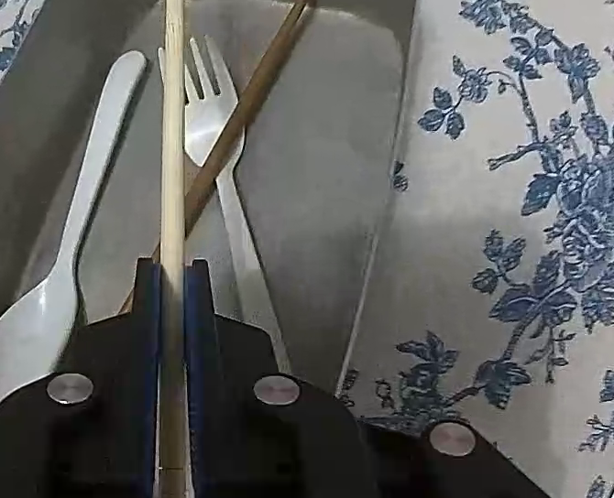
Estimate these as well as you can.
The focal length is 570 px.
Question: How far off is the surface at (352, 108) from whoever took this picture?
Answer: 20.1 cm.

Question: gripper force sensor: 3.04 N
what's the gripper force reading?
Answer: 3.04 N

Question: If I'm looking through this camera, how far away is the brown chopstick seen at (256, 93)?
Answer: 20.0 cm.

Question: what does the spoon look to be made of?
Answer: It looks like white plastic.

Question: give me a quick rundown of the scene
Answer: A black gripper is holding a pale chopstick over a grey tray. A white spoon, a white fork and a brown chopstick are lying in the tray. The tray sits on a white cloth with a blue floral print.

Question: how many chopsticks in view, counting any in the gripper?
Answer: There are two chopsticks, a pale one and a darker brown one.

